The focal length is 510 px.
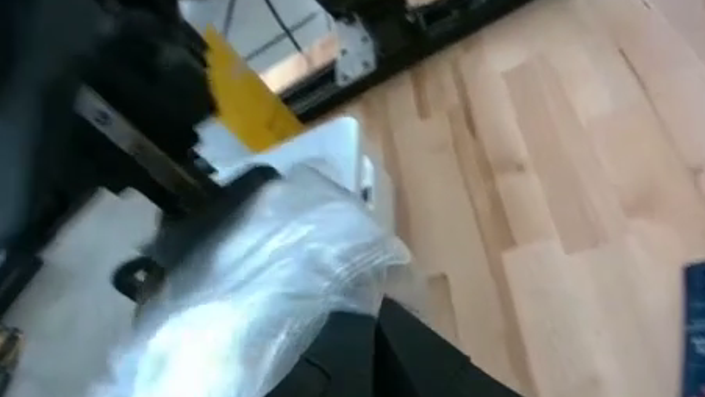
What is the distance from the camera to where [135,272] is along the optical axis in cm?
62.3

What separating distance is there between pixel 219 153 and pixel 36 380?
2.53 meters

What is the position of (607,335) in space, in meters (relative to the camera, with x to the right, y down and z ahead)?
(0.157, 0.085, 0.315)

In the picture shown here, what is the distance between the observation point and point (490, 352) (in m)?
0.35

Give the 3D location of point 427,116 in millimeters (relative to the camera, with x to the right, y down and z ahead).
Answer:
(76, -83, 528)

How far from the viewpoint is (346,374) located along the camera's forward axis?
6.9 cm

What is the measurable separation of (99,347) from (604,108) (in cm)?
240.5

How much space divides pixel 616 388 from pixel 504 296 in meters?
0.09

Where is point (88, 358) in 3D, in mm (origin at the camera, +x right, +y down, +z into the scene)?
(-1233, 747, 2244)

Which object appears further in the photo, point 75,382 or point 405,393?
point 75,382

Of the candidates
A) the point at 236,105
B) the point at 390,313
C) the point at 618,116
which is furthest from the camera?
the point at 236,105

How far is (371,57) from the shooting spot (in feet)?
1.97

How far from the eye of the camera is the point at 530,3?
0.54 meters

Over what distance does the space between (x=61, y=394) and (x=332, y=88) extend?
228.2 cm

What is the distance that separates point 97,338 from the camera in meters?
2.29

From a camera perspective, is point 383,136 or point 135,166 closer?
point 135,166

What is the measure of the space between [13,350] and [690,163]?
3297 mm

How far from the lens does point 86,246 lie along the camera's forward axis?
2956 mm

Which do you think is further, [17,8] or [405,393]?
[17,8]

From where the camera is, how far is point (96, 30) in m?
0.14

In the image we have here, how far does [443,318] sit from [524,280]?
6.5 cm

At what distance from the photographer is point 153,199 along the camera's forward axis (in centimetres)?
20.2

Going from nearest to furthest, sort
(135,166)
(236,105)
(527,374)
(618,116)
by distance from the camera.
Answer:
(135,166)
(527,374)
(618,116)
(236,105)
